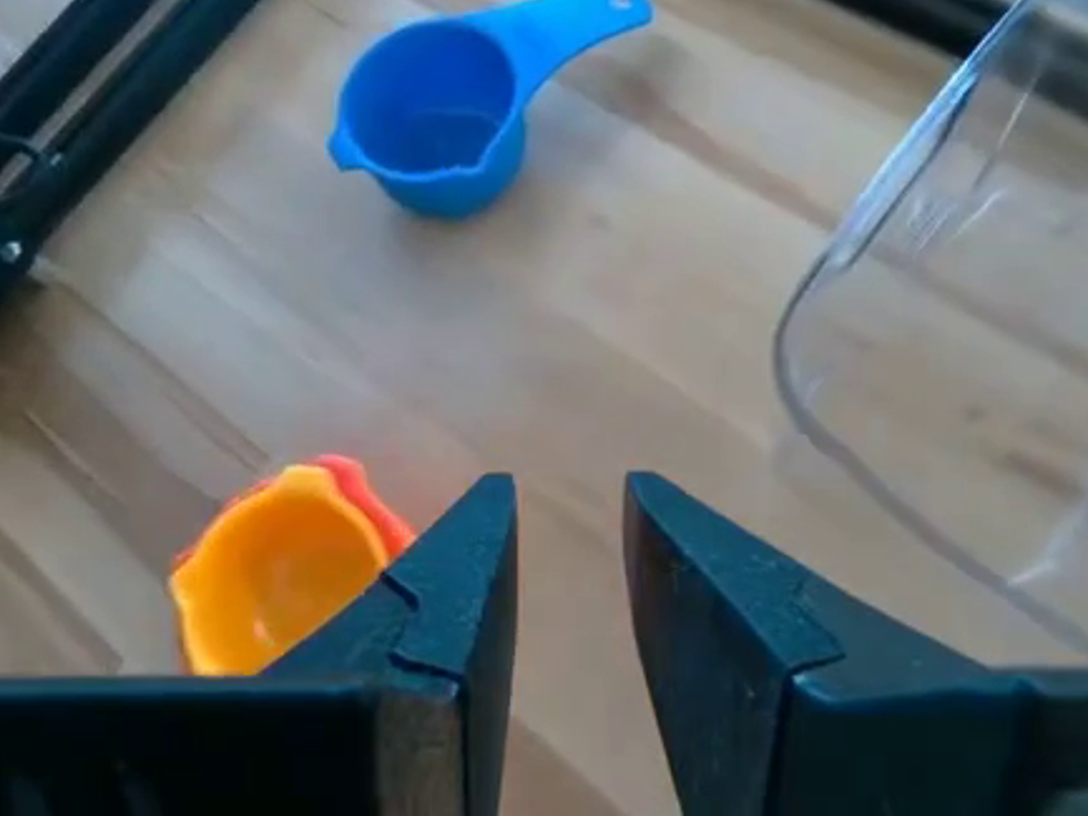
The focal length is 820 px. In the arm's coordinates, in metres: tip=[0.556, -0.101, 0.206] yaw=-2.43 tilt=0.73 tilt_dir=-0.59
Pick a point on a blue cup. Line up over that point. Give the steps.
Blue cup: at (430, 126)
Spot straight below the gripper: (662, 603)
Gap right in the picture ≈ -0.089 m
Gap up in the picture ≈ 0.206 m
Picture right, in the arm's axes = (cos(yaw), sin(yaw)) = (cos(-2.43), sin(-2.43)) = (-0.757, -0.653)
Picture up, in the arm's axes = (-sin(yaw), cos(yaw)) = (0.653, -0.757)
Move = gap right × picture right + gap up × picture up = -0.089 × (-0.757, -0.653) + 0.206 × (0.653, -0.757) = (0.202, -0.098) m
New position = tip + move = (0.556, -0.101) + (0.202, -0.098) = (0.758, -0.199) m
Distance to move = √(0.202² + (-0.098)²) = 0.225 m
Lined up before the move (within 0.02 m)? 0.225 ≥ 0.02, so no
